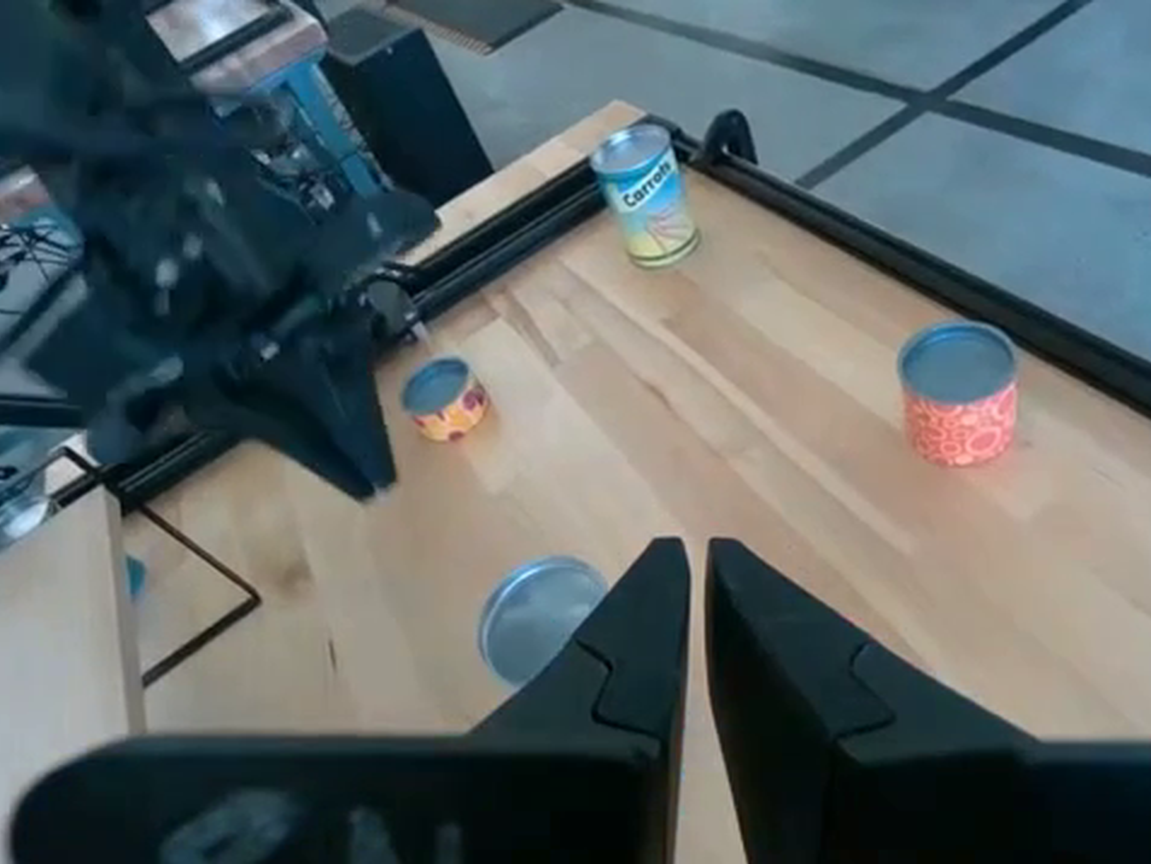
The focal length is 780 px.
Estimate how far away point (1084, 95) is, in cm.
208.1
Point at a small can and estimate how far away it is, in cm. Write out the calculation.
Pixel: (635, 167)
Edge pixels: (625, 131), (663, 263)
Size in the image = √((663 - 625)² + (263 - 131)²) = 137 px
True size ≈ 11.3 cm
Distance = focal length × true size / size in the image = 780 × 11.3 / 137 = 64.3 cm
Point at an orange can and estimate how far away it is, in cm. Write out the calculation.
Pixel: (442, 394)
Edge pixels: (415, 421), (474, 379)
Size in the image = √((474 - 415)² + (421 - 379)²) = 72 px
True size ≈ 5.7 cm
Distance = focal length × true size / size in the image = 780 × 5.7 / 72 = 61.8 cm
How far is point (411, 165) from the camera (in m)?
2.629
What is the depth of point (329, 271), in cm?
28.9
